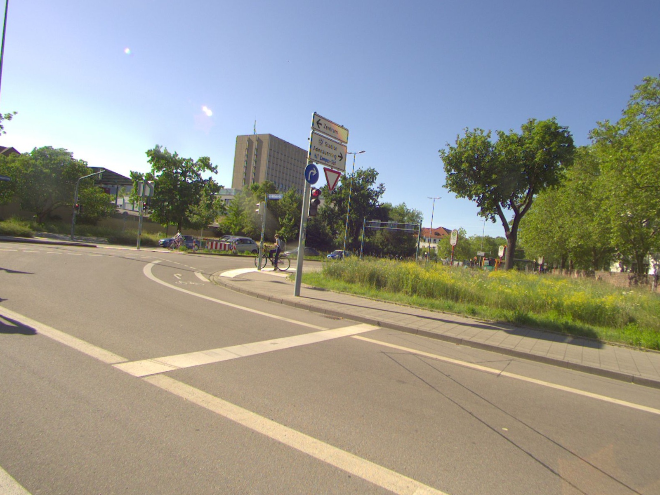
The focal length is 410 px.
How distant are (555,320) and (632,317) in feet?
7.39

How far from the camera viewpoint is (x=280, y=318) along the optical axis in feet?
29.7

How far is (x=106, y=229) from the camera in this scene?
46737 mm

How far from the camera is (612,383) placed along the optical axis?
674 cm

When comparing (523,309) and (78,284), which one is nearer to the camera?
(78,284)

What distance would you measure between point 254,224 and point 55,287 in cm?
5916

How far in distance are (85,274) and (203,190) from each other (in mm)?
43632

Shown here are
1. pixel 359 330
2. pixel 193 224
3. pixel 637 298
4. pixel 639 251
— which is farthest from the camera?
pixel 193 224

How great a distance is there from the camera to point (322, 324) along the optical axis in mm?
9037

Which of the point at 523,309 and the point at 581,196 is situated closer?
the point at 523,309

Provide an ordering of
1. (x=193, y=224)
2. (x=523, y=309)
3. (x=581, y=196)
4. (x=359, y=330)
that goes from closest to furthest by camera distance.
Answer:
1. (x=359, y=330)
2. (x=523, y=309)
3. (x=581, y=196)
4. (x=193, y=224)

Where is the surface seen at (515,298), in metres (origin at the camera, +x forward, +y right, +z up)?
(12.39, 5.76, -1.53)

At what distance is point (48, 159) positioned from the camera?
40702mm

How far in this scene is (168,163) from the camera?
172 ft

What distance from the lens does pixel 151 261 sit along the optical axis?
18.1 metres

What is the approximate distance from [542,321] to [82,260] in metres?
16.0

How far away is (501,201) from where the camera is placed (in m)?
25.6

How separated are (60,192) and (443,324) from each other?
40157 mm

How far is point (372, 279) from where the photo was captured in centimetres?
1514

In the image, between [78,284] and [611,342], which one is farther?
[78,284]

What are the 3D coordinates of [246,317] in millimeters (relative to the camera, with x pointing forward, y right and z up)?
(8765, -1772, -1438)

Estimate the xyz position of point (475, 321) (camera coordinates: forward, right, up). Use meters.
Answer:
(10.82, 3.94, -1.94)

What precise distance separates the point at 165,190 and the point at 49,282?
4480 cm
